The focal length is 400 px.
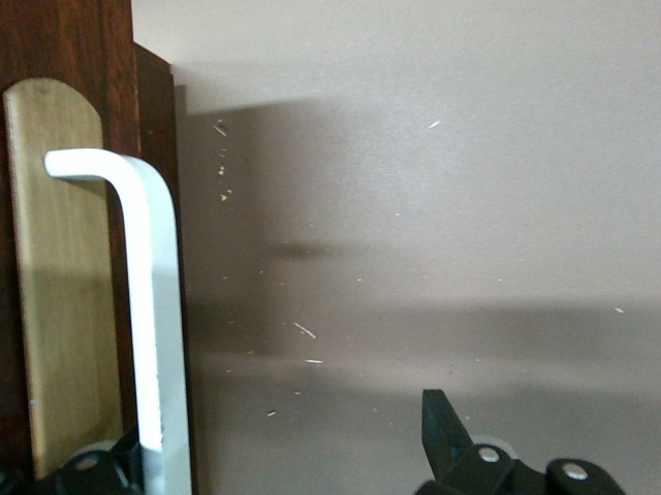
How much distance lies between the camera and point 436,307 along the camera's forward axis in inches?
9.40

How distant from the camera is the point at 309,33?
245mm

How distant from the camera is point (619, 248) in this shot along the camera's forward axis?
0.691 ft

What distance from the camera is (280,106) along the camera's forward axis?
0.832 feet

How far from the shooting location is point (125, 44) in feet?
0.48

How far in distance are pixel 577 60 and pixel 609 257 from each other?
0.347ft

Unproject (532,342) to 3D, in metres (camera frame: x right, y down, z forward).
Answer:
(0.113, 0.052, 0.226)

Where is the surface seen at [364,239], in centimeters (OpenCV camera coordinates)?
(1.9, -0.8, 24.7)

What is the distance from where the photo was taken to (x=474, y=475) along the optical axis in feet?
0.29

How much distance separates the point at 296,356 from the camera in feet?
0.87

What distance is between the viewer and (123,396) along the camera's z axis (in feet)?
0.46

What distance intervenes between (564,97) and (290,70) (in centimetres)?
15.8

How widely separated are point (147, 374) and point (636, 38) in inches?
10.46

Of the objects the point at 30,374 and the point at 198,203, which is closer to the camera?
the point at 30,374

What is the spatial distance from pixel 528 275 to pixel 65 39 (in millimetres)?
233

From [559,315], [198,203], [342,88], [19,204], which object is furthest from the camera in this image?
[198,203]

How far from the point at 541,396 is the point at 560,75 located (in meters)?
0.18

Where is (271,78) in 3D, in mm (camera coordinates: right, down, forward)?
(-40, -110, 254)

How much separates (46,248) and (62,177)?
2.2 centimetres

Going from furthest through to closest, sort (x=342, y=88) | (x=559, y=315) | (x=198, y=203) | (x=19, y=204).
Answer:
(x=198, y=203) > (x=342, y=88) > (x=559, y=315) > (x=19, y=204)

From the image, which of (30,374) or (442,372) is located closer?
(30,374)

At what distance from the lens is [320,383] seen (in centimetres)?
26.2
